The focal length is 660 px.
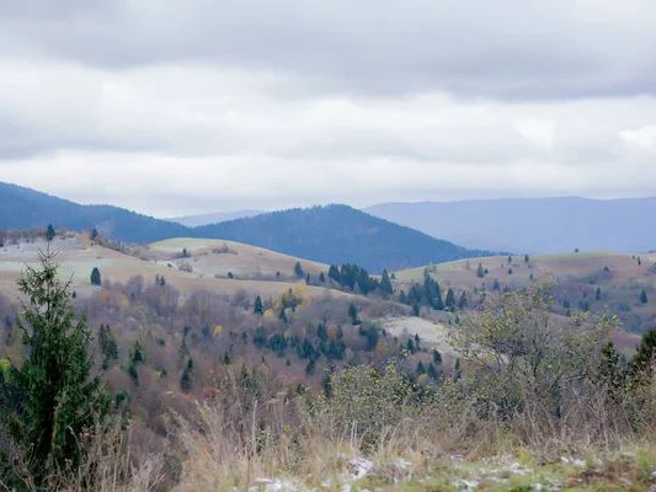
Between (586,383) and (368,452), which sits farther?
(586,383)

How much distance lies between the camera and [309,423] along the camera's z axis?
736 centimetres

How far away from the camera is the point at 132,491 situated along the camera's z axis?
18.7 ft

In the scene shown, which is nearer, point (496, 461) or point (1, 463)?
point (496, 461)

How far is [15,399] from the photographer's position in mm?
38421

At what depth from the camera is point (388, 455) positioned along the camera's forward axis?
21.1 ft

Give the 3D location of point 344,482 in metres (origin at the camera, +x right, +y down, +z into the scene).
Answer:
(0.14, 2.06, 5.71)

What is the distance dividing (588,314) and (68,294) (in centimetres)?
1540

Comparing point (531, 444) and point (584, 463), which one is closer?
point (584, 463)

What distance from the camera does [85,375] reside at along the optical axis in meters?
13.1

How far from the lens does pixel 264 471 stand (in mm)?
6124

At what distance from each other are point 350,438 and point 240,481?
6.35 feet

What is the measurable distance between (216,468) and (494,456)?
9.75 ft

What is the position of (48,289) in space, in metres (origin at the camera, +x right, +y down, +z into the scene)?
(-5.58, 0.87, 13.10)

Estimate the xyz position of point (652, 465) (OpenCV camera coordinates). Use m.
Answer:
(2.81, 1.90, 5.68)

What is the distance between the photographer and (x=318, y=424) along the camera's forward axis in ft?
25.0

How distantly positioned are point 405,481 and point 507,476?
0.93 meters

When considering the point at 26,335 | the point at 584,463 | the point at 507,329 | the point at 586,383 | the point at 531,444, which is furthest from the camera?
the point at 507,329

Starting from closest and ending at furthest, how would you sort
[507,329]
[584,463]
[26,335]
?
[584,463] < [26,335] < [507,329]

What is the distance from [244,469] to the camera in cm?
596

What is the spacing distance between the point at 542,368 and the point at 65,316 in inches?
506

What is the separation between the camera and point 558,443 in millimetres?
6936

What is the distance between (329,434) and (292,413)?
331 inches
